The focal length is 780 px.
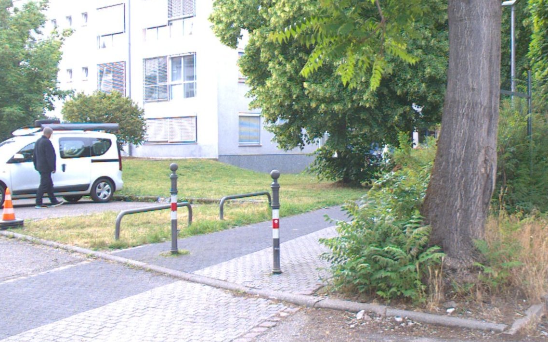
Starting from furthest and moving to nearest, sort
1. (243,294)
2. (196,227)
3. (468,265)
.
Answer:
(196,227) > (243,294) > (468,265)

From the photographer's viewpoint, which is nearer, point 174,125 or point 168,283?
point 168,283

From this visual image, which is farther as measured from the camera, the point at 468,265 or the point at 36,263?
the point at 36,263

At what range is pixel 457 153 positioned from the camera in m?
6.71

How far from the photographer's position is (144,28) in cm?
4231

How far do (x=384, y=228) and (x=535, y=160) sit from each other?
10.3 ft

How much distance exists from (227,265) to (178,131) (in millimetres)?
32033

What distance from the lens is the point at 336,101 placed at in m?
21.9

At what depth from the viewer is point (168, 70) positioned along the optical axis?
40.9 meters

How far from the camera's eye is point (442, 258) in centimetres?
660

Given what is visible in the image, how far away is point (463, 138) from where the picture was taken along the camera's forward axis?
6.71 m

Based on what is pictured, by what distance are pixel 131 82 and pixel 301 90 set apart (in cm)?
2268

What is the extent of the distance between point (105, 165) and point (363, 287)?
14.5 m

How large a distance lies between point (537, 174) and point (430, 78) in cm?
1318

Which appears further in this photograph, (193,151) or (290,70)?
(193,151)

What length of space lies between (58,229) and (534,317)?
846cm

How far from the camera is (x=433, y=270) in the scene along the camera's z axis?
21.1ft

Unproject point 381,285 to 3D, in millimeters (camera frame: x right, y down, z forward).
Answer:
(916, 931, 6651)

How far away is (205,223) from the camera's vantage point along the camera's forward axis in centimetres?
1261

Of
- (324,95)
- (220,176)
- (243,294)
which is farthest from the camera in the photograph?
(220,176)

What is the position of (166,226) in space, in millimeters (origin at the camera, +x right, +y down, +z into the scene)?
(-1677, 834, 12456)

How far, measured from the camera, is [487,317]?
19.6ft

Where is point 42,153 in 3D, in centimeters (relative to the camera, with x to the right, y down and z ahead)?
(-529, -40, 1828)
